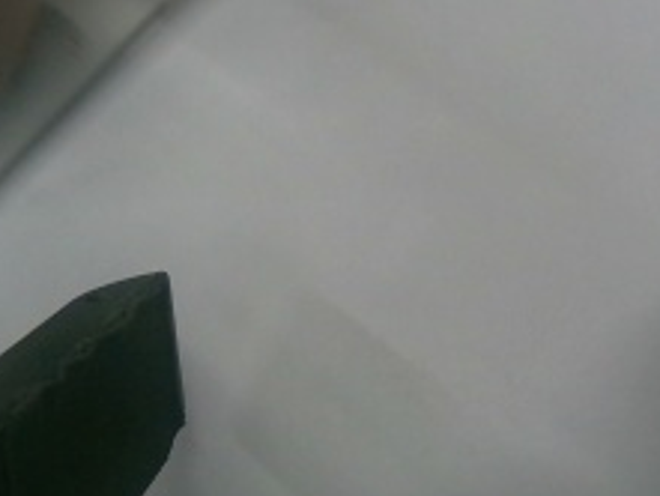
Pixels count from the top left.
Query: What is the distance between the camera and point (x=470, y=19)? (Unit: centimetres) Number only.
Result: 13.1
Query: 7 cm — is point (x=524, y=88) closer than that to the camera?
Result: No.
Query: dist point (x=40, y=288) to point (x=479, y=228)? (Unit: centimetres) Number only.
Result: 8.0
